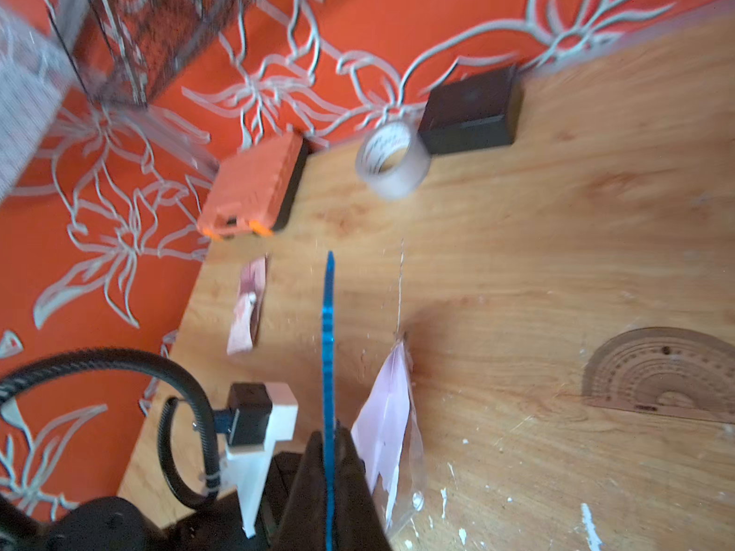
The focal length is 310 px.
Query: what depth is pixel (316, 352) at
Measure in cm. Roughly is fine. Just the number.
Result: 43
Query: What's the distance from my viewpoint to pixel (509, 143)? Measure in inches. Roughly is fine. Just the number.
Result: 15
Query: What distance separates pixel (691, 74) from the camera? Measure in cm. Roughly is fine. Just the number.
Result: 31
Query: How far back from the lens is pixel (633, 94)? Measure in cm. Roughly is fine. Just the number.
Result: 33
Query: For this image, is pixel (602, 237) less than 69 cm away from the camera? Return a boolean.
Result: true
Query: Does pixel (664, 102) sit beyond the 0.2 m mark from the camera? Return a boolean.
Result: true
